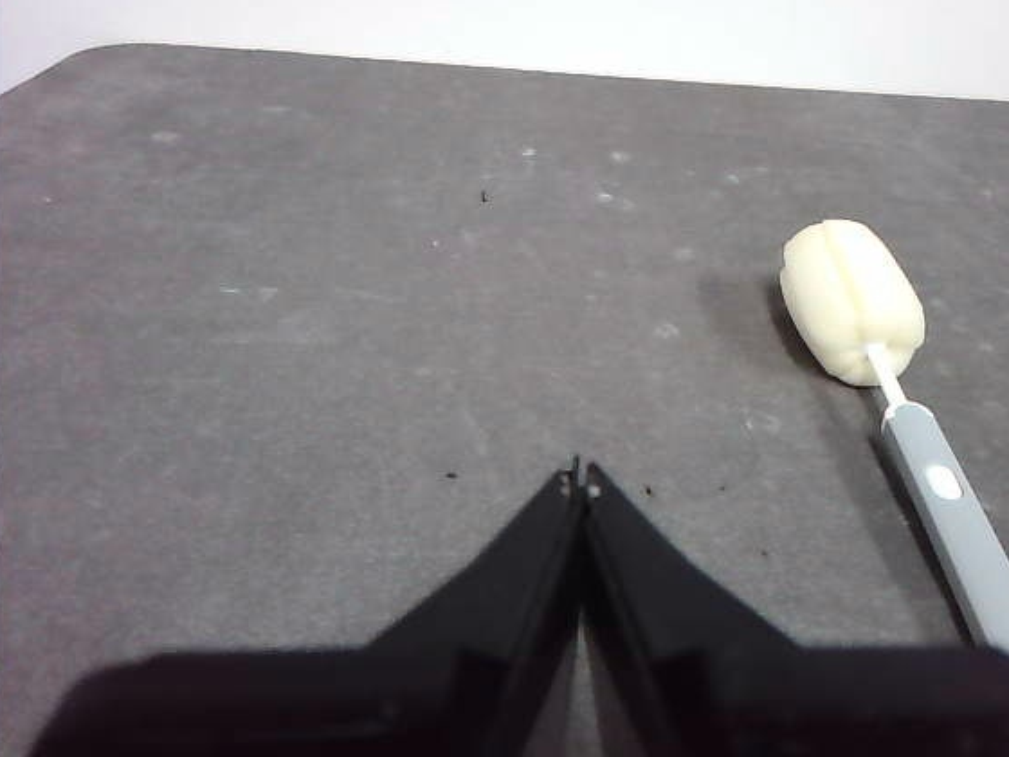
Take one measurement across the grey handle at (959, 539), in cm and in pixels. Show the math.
Actual span ≈ 2.0 cm
Edges: (937, 551), (990, 524)
Span in pixels = √((990 − 937)² + (551 − 524)²) = 59 px
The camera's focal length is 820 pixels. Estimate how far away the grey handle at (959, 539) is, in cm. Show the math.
Distance = focal length × actual span / span in pixels = 820 × 2.0 / 59 = 27.8 cm
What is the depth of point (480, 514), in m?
0.28
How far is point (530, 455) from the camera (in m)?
0.31
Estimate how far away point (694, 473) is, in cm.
31.0
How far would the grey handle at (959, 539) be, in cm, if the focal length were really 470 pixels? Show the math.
Distance = focal length × actual span / span in pixels = 470 × 2.0 / 59 = 15.9 cm
